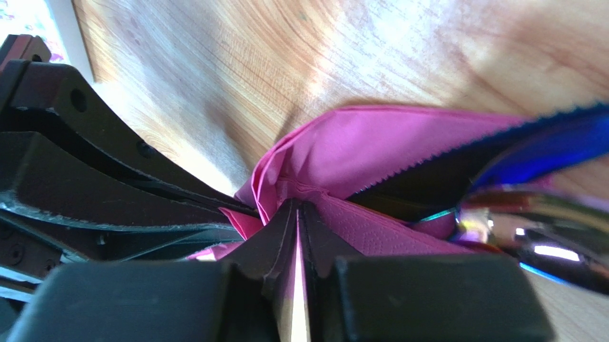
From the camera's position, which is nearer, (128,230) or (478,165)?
(478,165)

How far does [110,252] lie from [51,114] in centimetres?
7.1

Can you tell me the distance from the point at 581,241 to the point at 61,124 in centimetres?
14.8

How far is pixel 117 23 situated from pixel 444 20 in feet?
0.575

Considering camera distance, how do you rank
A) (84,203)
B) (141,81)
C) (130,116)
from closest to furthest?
1. (84,203)
2. (141,81)
3. (130,116)

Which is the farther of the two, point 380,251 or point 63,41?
point 63,41

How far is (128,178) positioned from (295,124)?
0.234ft

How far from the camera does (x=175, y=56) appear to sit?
153mm

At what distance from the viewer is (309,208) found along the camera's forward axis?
127 mm

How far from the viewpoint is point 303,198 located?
0.449ft

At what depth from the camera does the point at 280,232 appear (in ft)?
0.328

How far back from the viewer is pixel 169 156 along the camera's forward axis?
0.236 meters

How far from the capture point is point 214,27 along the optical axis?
0.122 meters

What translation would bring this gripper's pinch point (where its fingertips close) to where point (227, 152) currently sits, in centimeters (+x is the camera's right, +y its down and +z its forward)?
(-4.0, -2.7, 2.4)

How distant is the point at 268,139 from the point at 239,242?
6.8 centimetres

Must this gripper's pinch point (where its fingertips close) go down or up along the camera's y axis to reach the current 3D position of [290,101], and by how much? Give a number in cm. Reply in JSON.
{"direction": "up", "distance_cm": 4.3}

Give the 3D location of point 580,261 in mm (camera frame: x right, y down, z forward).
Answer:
(70, 23, 76)

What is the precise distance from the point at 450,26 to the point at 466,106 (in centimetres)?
2.0

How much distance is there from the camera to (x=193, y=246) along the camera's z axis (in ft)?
0.551

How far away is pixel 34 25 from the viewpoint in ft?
0.823

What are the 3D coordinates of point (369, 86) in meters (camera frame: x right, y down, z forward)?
(0.021, -0.026, 0.093)

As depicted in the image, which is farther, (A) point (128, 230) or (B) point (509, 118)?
(A) point (128, 230)

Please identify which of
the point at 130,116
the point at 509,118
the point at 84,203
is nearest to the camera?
the point at 509,118

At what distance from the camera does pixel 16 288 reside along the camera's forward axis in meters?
0.108

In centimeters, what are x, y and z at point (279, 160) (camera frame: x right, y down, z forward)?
(-0.8, -0.4, 12.7)

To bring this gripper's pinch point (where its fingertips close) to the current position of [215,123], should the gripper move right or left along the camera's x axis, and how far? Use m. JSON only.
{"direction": "left", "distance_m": 0.045}

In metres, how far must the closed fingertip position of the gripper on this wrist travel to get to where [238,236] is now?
0.043
